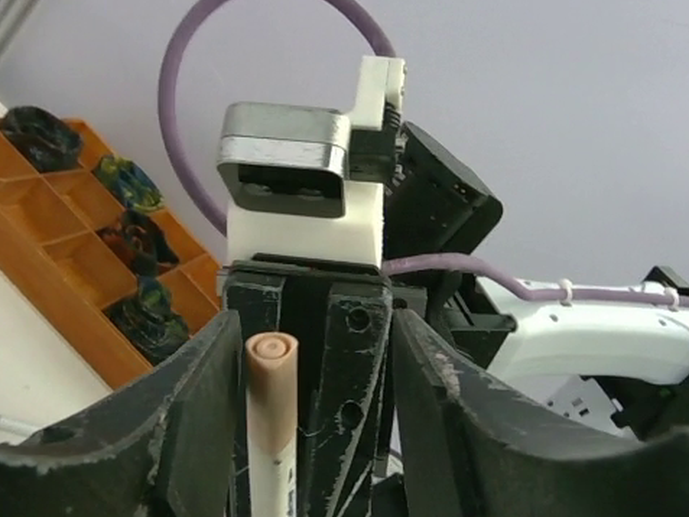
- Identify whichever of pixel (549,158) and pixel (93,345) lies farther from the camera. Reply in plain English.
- Comparing how far pixel (549,158) and pixel (93,345) are from the camera, the farther is pixel (549,158).
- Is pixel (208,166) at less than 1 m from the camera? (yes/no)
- Yes
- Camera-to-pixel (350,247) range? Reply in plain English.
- The depth of pixel (350,247) is 0.196 m.
